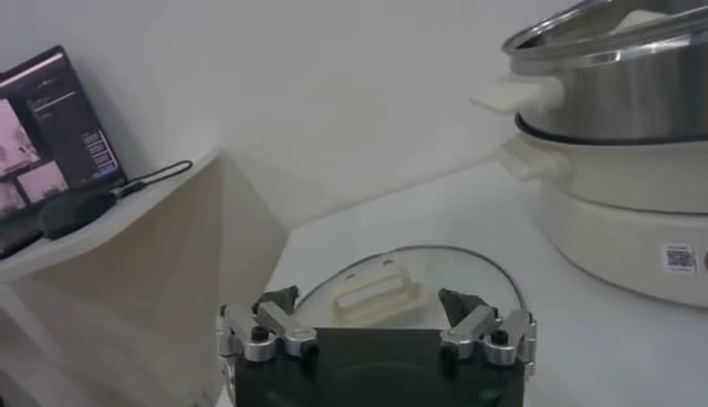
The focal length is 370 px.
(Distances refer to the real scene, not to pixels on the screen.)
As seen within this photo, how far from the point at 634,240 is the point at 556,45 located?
16.1cm

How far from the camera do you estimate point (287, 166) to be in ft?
2.267

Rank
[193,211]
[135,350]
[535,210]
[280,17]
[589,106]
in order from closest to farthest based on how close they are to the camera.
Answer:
[589,106] < [535,210] < [280,17] < [193,211] < [135,350]

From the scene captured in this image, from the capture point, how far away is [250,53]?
609 millimetres

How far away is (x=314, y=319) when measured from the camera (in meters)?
0.440

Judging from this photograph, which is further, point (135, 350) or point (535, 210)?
point (135, 350)

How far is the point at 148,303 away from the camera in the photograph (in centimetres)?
84.2

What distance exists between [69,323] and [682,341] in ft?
3.748

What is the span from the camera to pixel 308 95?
0.632m

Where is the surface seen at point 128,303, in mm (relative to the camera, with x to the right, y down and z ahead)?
(-531, 230, 845)

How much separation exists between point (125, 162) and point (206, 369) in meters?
0.556

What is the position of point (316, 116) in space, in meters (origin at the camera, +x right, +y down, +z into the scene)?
(-0.069, -0.157, 0.647)

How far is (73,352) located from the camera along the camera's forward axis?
36.33 inches

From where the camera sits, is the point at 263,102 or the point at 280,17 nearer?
the point at 280,17

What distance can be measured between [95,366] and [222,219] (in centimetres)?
59.8

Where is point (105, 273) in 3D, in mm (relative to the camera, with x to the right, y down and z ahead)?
(-563, 154, 811)

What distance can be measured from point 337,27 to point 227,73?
0.676ft

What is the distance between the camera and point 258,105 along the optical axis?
2.118 feet

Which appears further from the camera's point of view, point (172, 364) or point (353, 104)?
point (172, 364)

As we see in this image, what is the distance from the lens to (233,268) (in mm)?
799

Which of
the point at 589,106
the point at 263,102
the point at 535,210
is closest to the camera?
the point at 589,106

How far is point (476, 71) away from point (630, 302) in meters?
0.419

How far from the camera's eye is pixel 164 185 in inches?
20.49
